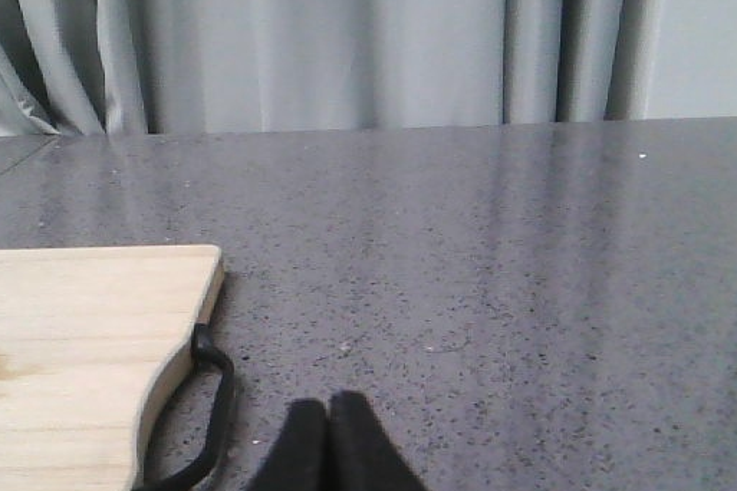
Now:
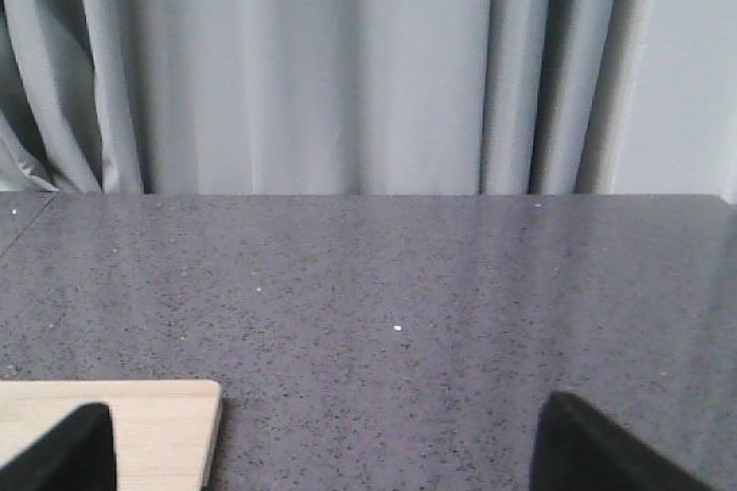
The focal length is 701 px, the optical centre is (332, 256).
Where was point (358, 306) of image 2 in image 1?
[375, 203]
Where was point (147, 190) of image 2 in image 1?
[151, 131]
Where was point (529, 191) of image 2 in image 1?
[557, 120]
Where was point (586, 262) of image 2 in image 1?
[625, 165]
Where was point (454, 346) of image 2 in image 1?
[483, 228]
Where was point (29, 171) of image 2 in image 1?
[29, 111]
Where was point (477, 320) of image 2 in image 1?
[507, 209]
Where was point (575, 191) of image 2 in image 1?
[606, 119]
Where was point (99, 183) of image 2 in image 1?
[102, 124]
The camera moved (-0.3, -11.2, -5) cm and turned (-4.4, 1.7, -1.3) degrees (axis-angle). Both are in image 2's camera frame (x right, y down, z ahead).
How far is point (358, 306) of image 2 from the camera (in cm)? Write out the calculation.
In image 1: (375, 203)
Lens distortion: small
With the camera's turn undone = (375, 203) rotated by (4.4, -1.7, 1.3) degrees = (356, 149)
Parallax in y = 149 - 306 = -157 px
Pixels from centre = 149 - 256 = -107 px
Depth = (focal length * move down - pixels from centre * move ahead) / parallax = (701 * (-11.2) - (-107) * (-5)) / (-157) = (-7851.2 - 535) / (-157) = -8386.2 / (-157) = 53.4 cm
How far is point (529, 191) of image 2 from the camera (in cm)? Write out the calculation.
In image 1: (557, 120)
Lens distortion: small
With the camera's turn undone = (557, 120) rotated by (4.4, -1.7, 1.3) degrees = (542, 70)
Parallax in y = 70 - 191 = -121 px
Pixels from centre = 70 - 256 = -186 px
Depth = (focal length * move down - pixels from centre * move ahead) / parallax = (701 * (-11.2) - (-186) * (-5)) / (-121) = (-7851.2 - 930) / (-121) = -8781.2 / (-121) = 72.6 cm
